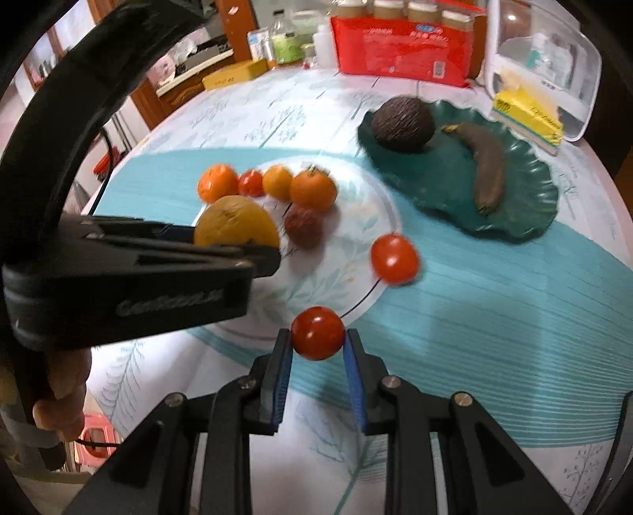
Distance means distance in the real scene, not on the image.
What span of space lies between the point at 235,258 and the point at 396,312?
0.361ft

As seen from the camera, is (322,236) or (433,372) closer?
(433,372)

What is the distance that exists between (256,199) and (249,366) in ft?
0.508

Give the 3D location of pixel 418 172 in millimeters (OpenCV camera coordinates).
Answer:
(99, -97, 207)

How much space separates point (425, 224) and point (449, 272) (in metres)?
0.047

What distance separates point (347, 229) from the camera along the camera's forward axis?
0.193 meters

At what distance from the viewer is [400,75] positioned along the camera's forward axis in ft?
1.165

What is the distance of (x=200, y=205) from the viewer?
24.0 cm

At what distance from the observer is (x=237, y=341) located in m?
0.162

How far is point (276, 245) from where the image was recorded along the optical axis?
14.5 centimetres

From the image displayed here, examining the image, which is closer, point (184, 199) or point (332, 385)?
point (332, 385)

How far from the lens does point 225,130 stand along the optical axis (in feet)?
1.075

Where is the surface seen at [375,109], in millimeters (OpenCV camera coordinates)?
(86, -242, 292)

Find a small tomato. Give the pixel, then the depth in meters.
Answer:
(317, 332), 0.112 meters

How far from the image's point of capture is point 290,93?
36.7 centimetres

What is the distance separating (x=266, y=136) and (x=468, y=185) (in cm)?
25.9

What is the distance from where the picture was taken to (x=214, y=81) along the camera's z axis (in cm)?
49.8

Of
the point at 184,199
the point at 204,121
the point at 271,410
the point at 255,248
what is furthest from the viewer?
the point at 204,121
